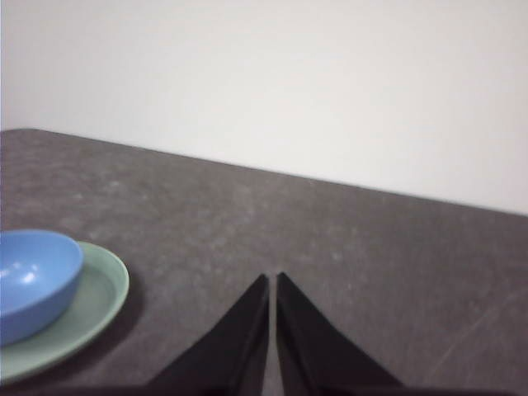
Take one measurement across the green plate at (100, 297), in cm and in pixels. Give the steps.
Physical span: about 14.8 cm
Opposite edges: (26, 376), (114, 255)
Span in the image = sqrt((114 - 26)^2 + (376 - 255)^2) = 150 px
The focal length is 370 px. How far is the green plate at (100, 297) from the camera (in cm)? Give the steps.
Distance = focal length * physical span / span in the image = 370 * 14.8 / 150 = 36.5 cm
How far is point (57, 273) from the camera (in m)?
0.376
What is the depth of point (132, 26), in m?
0.737
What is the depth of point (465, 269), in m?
0.494
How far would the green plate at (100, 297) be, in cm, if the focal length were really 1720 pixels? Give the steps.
Distance = focal length * physical span / span in the image = 1720 * 14.8 / 150 = 169.7 cm
